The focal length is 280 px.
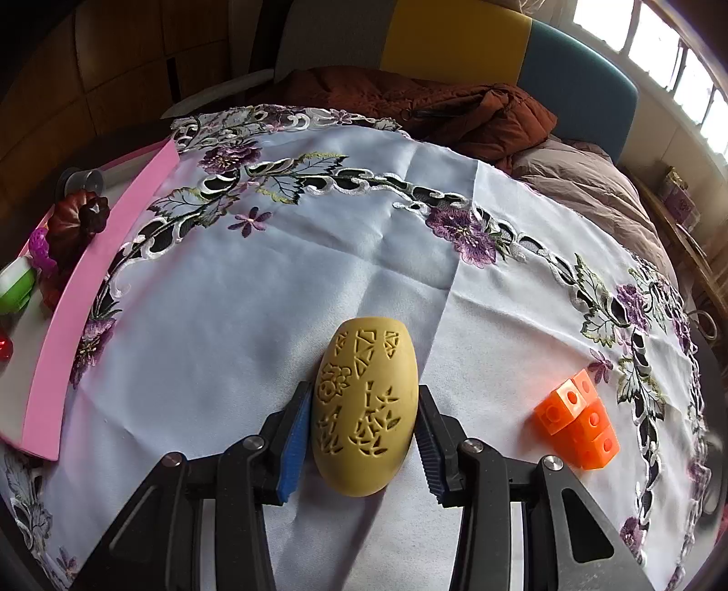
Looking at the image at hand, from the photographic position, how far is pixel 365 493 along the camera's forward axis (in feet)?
0.297

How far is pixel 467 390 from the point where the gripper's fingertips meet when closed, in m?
0.052

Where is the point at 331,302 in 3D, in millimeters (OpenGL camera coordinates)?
(-16, 8, -147)

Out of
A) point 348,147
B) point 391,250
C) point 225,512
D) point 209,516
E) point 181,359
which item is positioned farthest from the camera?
point 348,147

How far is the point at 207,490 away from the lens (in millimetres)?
62

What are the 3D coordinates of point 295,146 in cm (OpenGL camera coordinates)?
(-6.6, 17.1, -23.5)

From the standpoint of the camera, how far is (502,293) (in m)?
0.167

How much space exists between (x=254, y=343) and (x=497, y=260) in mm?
168

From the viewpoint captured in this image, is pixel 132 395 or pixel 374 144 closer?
pixel 132 395

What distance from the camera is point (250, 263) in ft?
0.501

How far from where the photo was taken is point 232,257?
0.153m

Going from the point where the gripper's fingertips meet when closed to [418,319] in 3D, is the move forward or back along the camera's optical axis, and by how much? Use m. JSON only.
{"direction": "forward", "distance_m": 0.019}

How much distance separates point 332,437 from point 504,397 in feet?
0.311

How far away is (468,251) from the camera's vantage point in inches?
7.15

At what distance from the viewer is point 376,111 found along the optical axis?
406 millimetres

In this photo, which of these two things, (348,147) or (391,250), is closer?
(391,250)

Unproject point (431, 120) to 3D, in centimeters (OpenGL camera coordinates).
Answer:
(12.9, 37.0, -41.6)

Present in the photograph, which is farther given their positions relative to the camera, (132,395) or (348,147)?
(348,147)

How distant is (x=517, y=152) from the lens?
40.0cm

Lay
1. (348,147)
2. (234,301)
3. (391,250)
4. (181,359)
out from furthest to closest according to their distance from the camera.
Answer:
(348,147)
(391,250)
(234,301)
(181,359)

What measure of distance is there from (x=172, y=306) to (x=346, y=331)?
103 millimetres

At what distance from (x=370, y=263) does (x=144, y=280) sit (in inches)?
6.04

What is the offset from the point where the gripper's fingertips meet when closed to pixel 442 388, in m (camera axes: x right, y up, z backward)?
(0.038, 0.002, -0.001)

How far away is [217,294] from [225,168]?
151 mm

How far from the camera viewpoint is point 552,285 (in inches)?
7.03

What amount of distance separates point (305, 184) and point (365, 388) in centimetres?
16.8

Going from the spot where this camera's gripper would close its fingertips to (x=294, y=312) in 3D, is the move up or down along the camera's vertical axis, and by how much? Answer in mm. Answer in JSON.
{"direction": "up", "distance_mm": 39}
